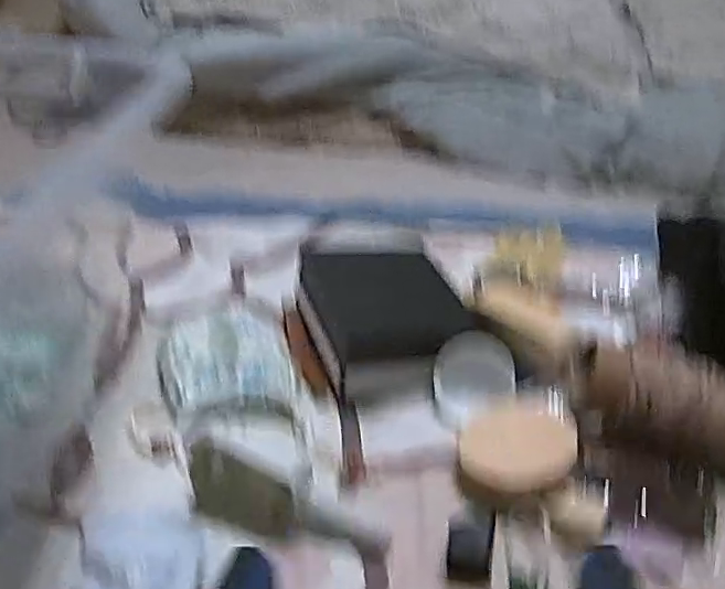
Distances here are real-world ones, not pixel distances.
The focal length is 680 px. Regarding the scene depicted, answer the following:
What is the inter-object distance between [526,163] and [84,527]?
0.686m

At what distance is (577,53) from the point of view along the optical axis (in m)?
0.837

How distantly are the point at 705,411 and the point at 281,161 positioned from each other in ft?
1.919

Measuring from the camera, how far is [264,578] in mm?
108

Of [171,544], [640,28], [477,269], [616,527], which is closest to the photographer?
[171,544]

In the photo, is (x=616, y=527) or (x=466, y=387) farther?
(x=466, y=387)

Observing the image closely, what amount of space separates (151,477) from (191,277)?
0.698ft

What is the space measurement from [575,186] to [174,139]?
52.0 cm

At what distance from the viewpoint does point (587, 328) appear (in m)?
0.425

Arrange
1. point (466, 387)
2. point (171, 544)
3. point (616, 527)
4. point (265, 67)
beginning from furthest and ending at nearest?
point (265, 67), point (466, 387), point (616, 527), point (171, 544)

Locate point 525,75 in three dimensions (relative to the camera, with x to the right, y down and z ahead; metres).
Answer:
(0.205, -0.289, 0.833)

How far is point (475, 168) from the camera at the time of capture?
2.750ft

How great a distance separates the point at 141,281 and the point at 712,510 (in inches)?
17.69

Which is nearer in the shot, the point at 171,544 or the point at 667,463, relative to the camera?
the point at 171,544

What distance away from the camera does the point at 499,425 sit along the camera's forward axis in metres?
0.368

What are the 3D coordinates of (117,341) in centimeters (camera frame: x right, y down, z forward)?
(-17.9, 3.0, 47.2)

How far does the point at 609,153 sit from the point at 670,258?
0.360 m

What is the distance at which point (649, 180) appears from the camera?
0.840 metres

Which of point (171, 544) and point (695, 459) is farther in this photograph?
point (695, 459)

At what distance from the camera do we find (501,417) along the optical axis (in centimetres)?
37.4

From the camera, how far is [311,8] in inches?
32.43

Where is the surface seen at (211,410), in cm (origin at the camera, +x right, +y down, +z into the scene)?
(-9.3, 6.9, 40.4)

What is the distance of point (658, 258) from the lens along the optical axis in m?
0.548
